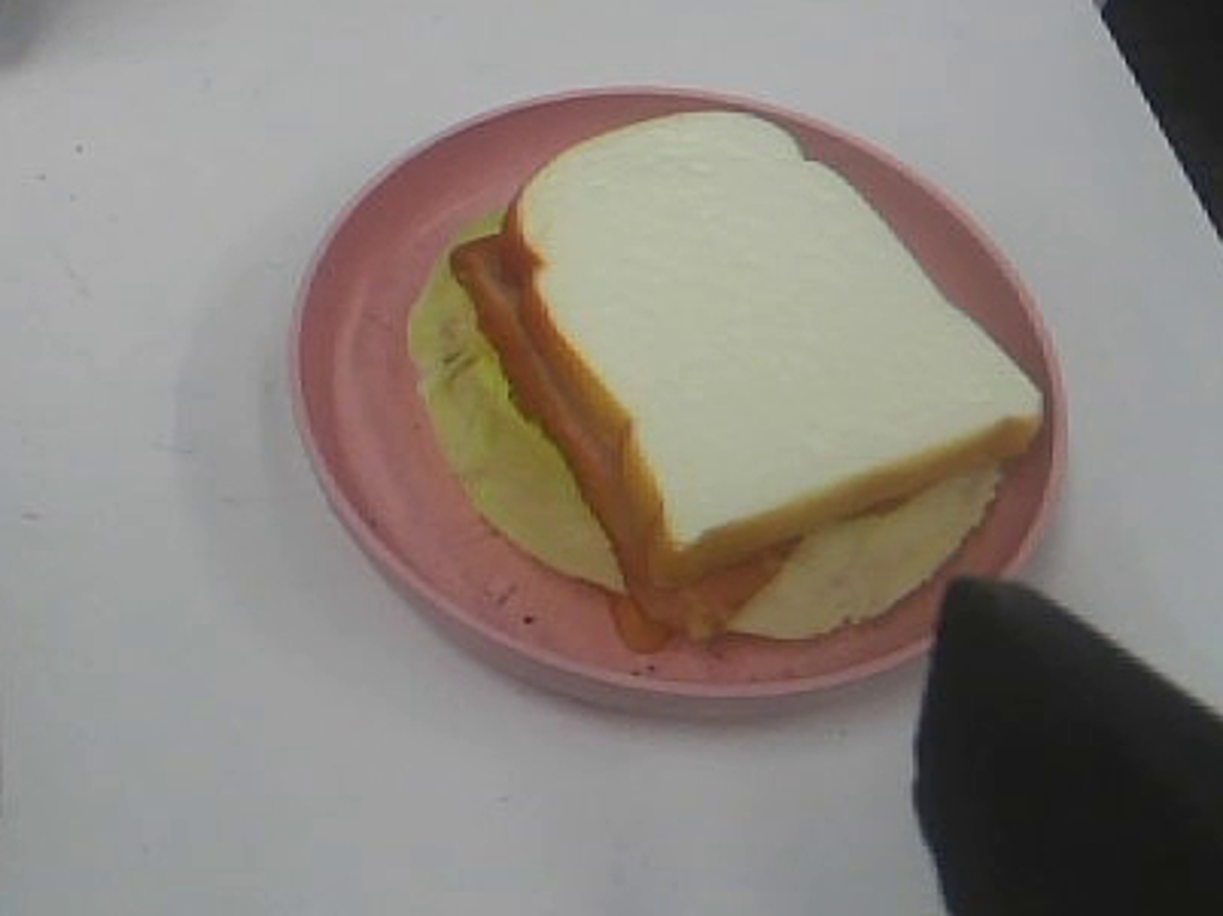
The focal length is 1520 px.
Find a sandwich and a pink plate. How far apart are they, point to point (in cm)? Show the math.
Sandwich: pixel (698, 384), depth ≈ 38.1 cm
Pink plate: pixel (536, 622), depth ≈ 38.9 cm
Difference across the image ≈ 7.3 cm
Depth difference = 38.9 - 38.1 = 0.8 cm
Total distance = sqrt(difference across the image^2 + depth difference^2) = sqrt(7.3^2 + 0.8^2) = 7.3 cm
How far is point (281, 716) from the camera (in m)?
0.380
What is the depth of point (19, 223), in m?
0.486
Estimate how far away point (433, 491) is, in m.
0.406
